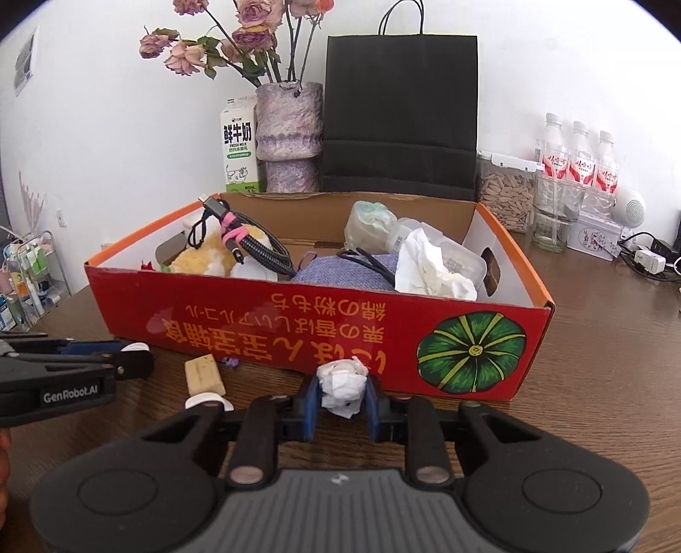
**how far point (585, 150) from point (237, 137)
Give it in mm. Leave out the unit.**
678

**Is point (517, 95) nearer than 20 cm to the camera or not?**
nope

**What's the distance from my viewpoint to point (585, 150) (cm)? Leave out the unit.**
40.0

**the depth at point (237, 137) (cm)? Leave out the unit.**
54.1

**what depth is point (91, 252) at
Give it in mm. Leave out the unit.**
1041

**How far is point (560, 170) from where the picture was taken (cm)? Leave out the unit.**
42.7

